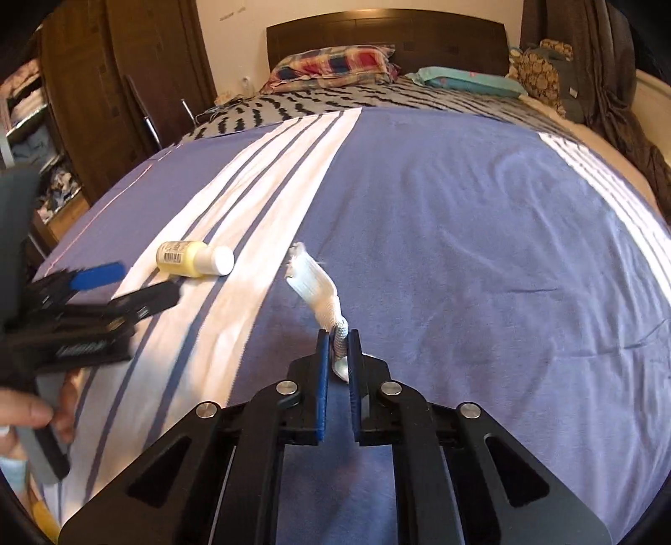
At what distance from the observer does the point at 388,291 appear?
0.538 ft

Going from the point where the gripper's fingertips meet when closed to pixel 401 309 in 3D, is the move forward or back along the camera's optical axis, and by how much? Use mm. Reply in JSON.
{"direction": "forward", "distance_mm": 24}

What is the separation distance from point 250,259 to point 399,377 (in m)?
0.148

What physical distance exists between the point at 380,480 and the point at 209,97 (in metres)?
2.212

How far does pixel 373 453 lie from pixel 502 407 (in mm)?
69

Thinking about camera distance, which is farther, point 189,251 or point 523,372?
point 189,251

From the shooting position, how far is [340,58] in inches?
35.57

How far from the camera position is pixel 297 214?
0.787ft

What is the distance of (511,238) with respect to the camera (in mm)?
185

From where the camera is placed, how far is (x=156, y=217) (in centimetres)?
31.0

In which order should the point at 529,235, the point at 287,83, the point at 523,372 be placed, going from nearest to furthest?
the point at 523,372 < the point at 529,235 < the point at 287,83

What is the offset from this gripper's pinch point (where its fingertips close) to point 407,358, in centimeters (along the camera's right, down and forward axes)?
(3.8, 0.8, 0.1)

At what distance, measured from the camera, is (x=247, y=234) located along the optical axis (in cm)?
23.1

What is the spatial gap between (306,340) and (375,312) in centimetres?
4.4

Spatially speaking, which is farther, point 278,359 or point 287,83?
point 287,83

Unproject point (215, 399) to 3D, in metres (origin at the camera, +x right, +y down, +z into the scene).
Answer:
(-0.070, 0.072, 0.127)

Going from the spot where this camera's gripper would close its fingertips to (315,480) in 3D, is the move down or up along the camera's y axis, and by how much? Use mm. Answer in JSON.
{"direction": "down", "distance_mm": 59}

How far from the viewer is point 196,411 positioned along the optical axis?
6.3 cm

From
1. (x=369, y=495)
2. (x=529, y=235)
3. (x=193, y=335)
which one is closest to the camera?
(x=369, y=495)

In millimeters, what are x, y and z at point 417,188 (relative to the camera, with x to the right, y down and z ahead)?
(85, -91, 247)

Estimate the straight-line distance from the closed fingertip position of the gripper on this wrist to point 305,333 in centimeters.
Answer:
2.9

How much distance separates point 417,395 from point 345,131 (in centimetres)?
45.0

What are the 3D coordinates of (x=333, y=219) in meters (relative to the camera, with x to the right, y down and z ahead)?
(-0.001, -0.050, 0.225)

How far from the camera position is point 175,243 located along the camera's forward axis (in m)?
0.197

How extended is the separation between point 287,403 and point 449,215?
0.672 feet

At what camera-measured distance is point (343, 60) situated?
2.963 ft

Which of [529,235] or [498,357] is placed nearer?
[498,357]
